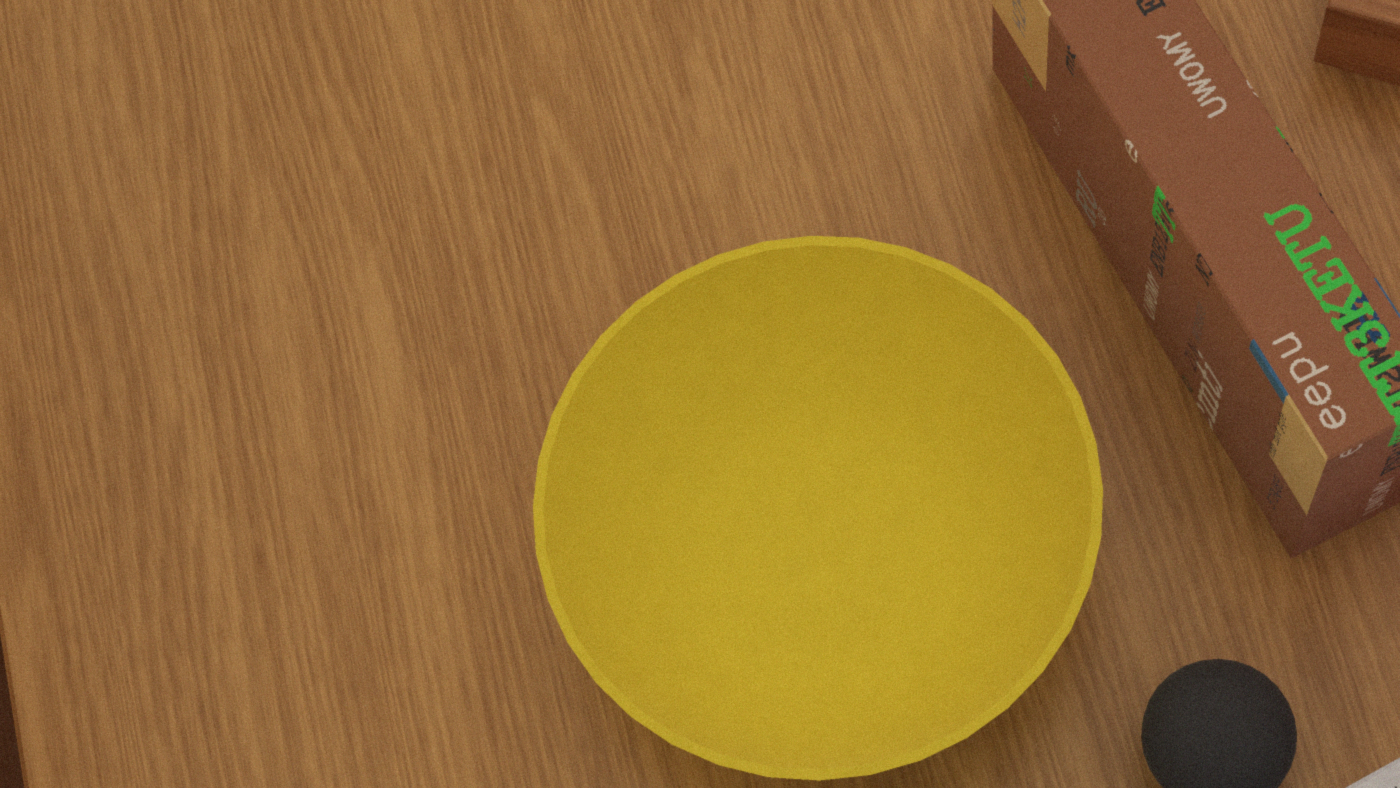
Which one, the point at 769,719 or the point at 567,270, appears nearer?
the point at 769,719

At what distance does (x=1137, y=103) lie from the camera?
739 millimetres

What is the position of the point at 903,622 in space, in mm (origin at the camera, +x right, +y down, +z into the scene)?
(60, 67, 786)

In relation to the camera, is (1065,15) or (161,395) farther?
(161,395)

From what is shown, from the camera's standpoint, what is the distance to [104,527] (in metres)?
0.827

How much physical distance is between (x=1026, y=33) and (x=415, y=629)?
0.254 m

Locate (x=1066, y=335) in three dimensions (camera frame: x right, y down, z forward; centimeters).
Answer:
(11.2, -1.8, 81.6)

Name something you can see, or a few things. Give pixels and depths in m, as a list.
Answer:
- bowl [818,507]: 0.801 m

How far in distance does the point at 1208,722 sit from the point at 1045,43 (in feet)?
0.652

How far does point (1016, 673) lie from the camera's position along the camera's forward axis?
74.0 cm

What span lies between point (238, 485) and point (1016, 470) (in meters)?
0.240

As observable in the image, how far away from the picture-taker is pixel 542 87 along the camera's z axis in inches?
33.98

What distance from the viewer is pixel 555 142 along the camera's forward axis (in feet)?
2.808

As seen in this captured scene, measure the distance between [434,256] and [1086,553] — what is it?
0.771 ft

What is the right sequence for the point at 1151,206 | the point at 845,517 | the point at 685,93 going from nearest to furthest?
1. the point at 1151,206
2. the point at 845,517
3. the point at 685,93

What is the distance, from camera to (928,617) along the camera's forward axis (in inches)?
30.91

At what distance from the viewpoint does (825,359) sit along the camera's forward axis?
806 mm

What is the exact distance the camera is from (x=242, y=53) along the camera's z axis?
0.879 m
